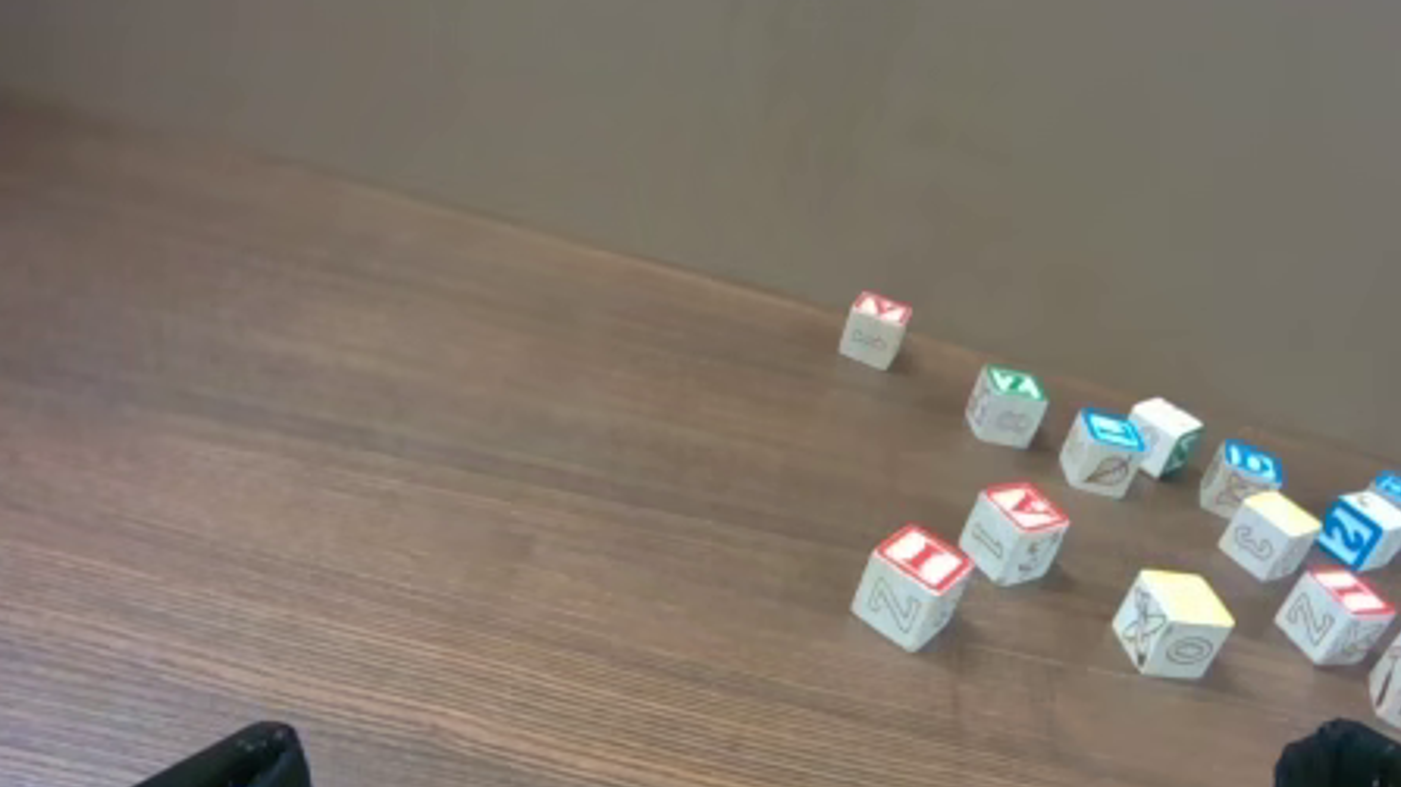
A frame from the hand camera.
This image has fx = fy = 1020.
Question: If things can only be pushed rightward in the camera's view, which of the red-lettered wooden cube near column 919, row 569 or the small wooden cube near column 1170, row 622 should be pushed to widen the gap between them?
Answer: the small wooden cube

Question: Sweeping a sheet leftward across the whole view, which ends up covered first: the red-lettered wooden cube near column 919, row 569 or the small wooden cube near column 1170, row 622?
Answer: the small wooden cube

